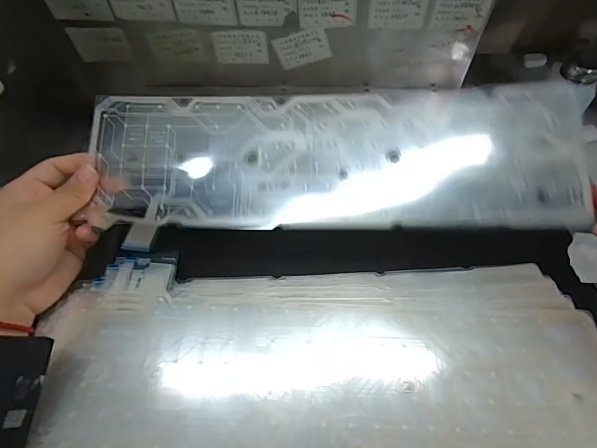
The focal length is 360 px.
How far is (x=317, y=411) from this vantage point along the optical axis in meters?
0.259

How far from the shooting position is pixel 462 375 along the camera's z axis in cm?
26.8

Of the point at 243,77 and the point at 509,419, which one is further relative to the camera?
the point at 243,77

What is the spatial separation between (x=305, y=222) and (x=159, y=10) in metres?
0.273

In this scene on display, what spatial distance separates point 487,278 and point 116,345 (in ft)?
1.065

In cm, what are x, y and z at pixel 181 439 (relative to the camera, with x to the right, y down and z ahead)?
(-7.9, 14.7, 25.6)

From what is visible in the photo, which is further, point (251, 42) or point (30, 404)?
point (251, 42)

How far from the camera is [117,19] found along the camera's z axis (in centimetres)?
39.5

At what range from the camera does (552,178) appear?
287 mm

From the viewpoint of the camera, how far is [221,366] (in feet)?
0.924

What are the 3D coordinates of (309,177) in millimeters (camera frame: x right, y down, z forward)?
(10, -41, 316)

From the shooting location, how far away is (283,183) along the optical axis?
31.7 centimetres

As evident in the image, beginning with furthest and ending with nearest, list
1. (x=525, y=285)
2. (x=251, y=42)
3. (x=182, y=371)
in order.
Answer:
(x=251, y=42) > (x=525, y=285) > (x=182, y=371)

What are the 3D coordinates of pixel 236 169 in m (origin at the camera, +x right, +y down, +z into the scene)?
(-0.054, -0.048, 0.325)

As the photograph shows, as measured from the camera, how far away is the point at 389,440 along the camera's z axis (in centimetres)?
24.6

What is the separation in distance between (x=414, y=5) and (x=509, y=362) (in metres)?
0.347

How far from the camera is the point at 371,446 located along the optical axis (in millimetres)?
246

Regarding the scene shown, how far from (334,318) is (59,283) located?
22.7cm

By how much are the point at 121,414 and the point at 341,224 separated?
0.213 metres

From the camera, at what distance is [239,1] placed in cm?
36.9

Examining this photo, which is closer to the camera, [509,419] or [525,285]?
[509,419]

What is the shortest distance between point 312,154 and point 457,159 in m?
0.126

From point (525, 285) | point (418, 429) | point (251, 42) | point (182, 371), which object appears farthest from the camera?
point (251, 42)
